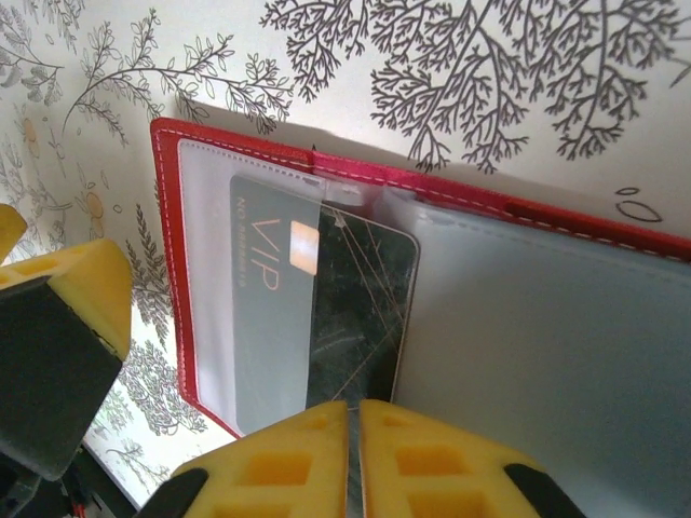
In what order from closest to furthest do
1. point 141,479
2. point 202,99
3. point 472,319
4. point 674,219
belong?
point 674,219, point 472,319, point 202,99, point 141,479

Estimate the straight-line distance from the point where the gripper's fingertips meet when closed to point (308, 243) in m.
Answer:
0.042

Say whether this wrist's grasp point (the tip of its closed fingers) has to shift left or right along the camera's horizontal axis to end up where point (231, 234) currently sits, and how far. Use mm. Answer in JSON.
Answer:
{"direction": "left", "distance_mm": 35}

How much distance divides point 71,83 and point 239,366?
124 mm

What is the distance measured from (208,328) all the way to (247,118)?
7.4 cm

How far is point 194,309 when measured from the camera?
146mm

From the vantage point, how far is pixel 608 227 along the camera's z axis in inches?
2.62

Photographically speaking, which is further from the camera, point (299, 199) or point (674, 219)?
point (299, 199)

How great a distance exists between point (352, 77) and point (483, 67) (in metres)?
0.027

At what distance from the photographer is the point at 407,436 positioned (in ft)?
0.238

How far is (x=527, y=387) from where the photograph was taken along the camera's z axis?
80mm

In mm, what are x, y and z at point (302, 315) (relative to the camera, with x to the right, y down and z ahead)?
(-12, 15, 112)

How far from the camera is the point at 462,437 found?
2.82 inches

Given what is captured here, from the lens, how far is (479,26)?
0.070 meters

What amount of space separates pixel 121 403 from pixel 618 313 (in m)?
0.238

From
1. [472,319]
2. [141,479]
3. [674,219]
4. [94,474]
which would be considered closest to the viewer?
[674,219]

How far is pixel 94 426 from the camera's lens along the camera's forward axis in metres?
0.266

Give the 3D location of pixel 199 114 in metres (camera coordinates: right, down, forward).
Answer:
(-0.042, -0.041, 0.119)

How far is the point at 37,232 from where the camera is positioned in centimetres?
22.6

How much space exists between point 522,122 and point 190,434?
0.180 metres

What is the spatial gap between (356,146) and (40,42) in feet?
0.502

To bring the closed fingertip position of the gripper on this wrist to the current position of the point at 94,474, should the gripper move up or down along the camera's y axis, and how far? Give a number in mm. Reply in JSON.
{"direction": "down", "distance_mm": 109}

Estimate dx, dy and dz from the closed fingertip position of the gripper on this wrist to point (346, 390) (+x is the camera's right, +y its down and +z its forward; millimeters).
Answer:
(-2, -1, 16)

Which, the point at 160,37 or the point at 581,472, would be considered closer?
the point at 581,472

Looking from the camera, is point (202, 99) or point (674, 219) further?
point (202, 99)

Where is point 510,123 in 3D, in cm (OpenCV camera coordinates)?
(2.8, -2.3, 7.2)

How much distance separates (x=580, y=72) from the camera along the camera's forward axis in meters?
0.064
